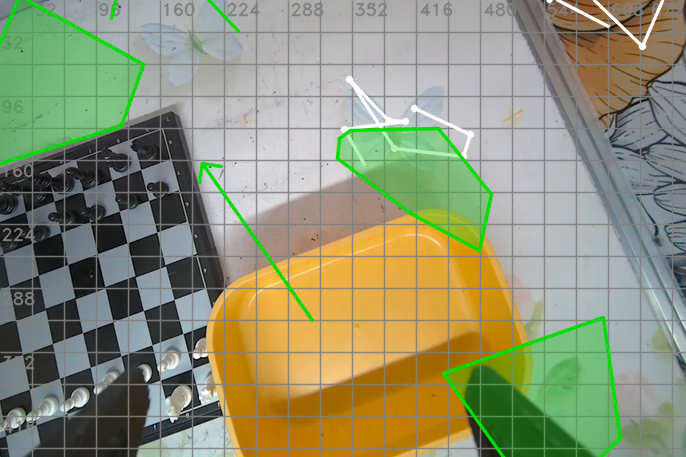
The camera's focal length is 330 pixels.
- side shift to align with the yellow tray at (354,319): 49mm to the right
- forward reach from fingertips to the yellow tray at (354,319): 177mm
